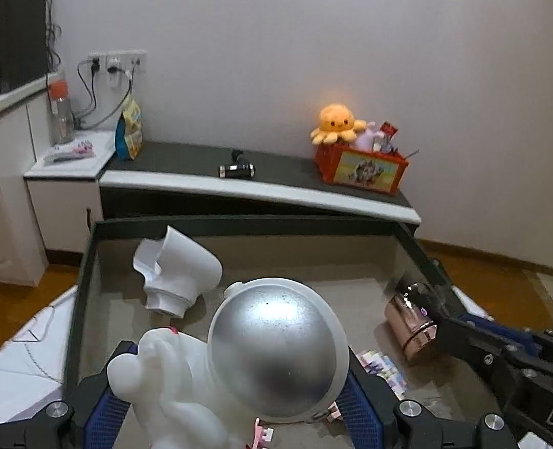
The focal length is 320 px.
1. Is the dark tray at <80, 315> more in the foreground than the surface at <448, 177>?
yes
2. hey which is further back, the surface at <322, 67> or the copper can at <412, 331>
the surface at <322, 67>
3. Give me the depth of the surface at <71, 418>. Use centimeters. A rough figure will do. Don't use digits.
six centimetres
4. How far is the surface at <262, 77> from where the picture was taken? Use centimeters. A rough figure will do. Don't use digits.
one hundred fifteen centimetres
